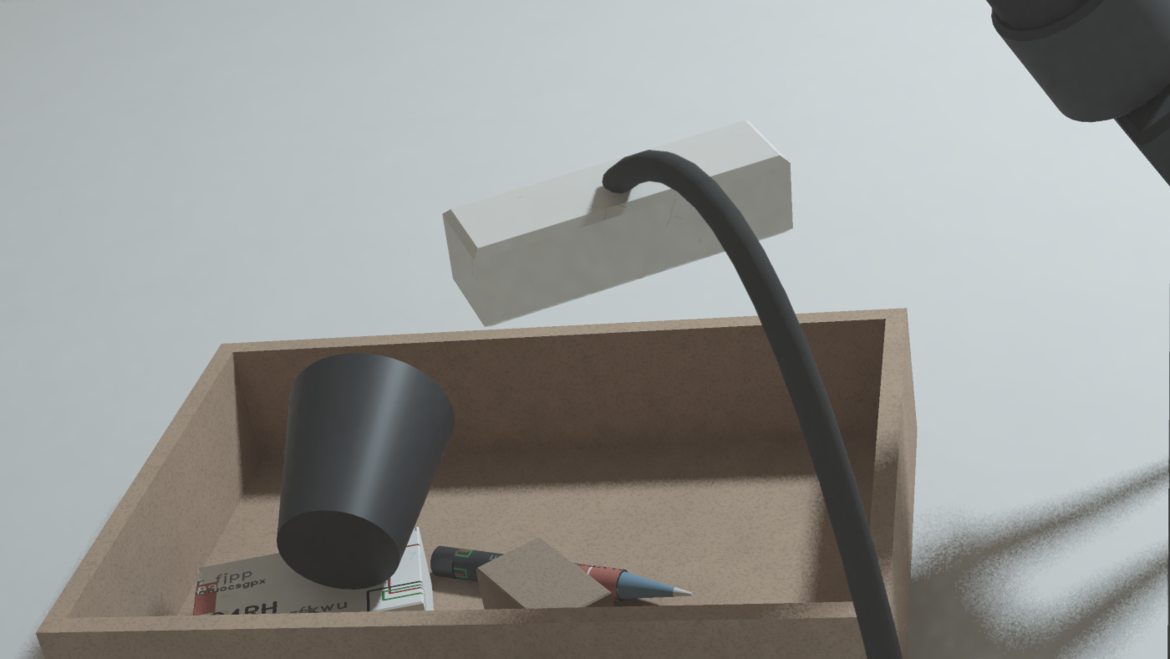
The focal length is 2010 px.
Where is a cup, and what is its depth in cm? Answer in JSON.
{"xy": [358, 467], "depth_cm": 92.9}
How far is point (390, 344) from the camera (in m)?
1.092
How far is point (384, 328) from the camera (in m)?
1.273
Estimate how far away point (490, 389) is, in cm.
109.5
